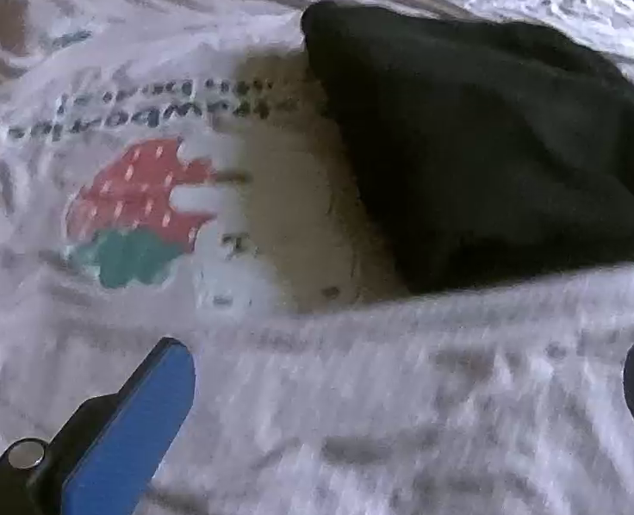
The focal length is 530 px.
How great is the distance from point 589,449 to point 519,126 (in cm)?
15.2

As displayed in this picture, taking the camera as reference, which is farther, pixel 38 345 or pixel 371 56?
pixel 371 56

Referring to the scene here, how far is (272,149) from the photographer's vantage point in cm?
31.3

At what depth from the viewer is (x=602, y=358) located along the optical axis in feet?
0.66

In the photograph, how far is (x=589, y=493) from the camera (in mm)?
171

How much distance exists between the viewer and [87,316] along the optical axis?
8.74 inches

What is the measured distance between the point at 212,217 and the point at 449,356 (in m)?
0.14

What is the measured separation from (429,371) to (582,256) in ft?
0.34

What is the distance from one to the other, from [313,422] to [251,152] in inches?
6.92

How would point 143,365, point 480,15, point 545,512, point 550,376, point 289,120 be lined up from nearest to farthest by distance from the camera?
1. point 143,365
2. point 545,512
3. point 550,376
4. point 289,120
5. point 480,15

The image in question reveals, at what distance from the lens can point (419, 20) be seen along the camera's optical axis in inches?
14.15

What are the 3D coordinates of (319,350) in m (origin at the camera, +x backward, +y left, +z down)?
(-0.208, 0.000, 0.037)

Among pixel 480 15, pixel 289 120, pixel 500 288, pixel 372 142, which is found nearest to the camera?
pixel 500 288

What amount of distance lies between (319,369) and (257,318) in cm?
3.5

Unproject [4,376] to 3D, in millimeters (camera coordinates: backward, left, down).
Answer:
(-192, 132, 52)

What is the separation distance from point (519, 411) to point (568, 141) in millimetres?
135

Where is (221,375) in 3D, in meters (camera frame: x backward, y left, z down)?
(-0.199, 0.037, 0.045)

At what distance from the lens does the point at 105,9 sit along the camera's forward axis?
445 millimetres

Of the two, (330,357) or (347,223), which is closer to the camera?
(330,357)

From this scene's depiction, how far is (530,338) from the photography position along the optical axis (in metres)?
0.21

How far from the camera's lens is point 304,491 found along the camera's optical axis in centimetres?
17.5

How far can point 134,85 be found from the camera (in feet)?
1.16

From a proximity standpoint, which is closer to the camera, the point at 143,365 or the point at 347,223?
the point at 143,365
